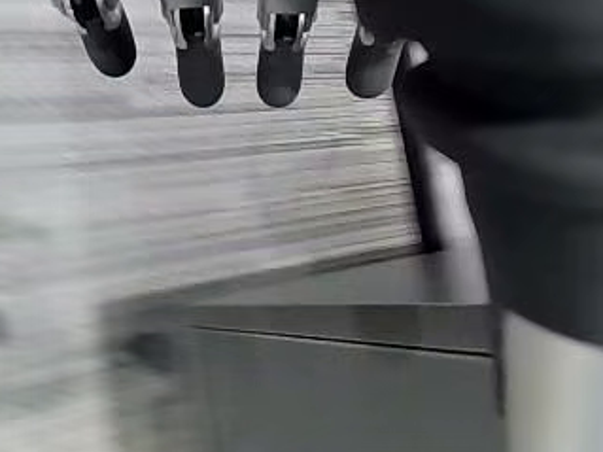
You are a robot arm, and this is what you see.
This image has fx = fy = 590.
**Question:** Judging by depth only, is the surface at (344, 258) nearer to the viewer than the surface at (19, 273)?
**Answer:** No

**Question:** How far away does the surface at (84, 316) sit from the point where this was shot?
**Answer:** ~55.5 cm

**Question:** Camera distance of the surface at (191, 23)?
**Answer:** ~15.3 cm

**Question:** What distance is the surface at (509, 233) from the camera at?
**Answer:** ~6.8 cm

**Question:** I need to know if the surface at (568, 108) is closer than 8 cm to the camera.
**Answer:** Yes

